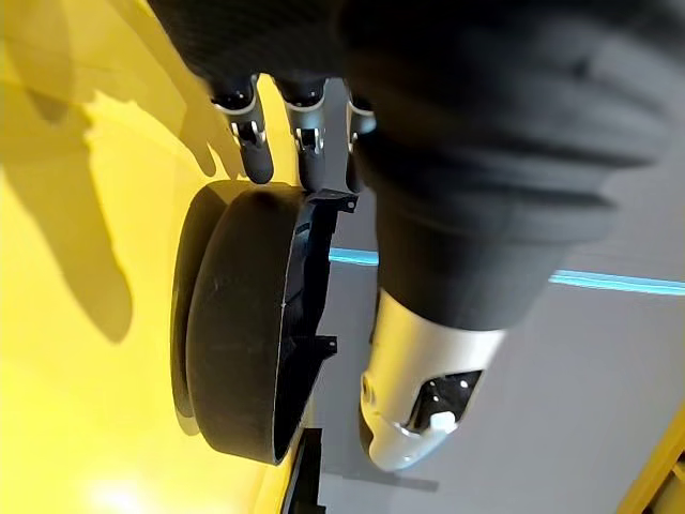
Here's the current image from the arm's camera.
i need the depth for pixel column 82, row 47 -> Pixel column 82, row 47 appears at a camera distance of 0.067 m.
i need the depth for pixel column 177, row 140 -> Pixel column 177, row 140 appears at a camera distance of 0.102 m.
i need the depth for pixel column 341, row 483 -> Pixel column 341, row 483 appears at a camera distance of 0.940 m.
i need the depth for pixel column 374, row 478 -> Pixel column 374, row 478 appears at a camera distance of 0.919 m.
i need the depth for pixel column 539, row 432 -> Pixel column 539, row 432 appears at a camera distance of 0.802 m.
